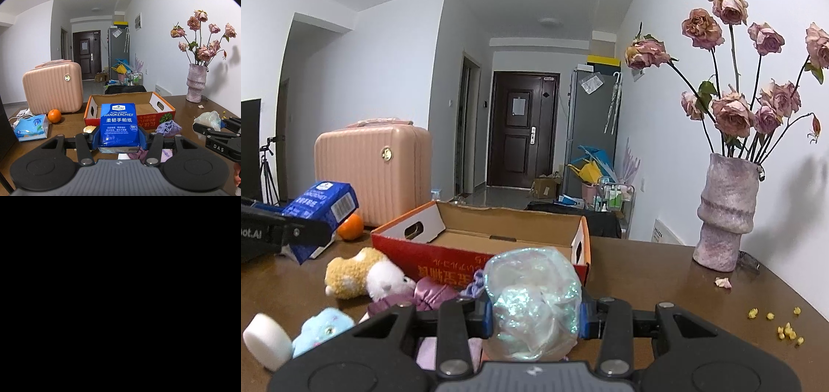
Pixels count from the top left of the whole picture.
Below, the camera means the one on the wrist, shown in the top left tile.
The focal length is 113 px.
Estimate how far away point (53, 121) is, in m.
0.42
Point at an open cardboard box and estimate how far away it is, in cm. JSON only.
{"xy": [164, 117], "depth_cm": 38.7}
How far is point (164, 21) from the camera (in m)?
1.10
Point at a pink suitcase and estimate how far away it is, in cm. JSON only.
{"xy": [52, 89], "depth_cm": 44.2}
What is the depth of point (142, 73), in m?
2.08
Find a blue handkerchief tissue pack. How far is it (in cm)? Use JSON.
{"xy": [119, 125], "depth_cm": 14.2}
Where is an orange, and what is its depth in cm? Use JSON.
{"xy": [54, 115], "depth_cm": 41.9}
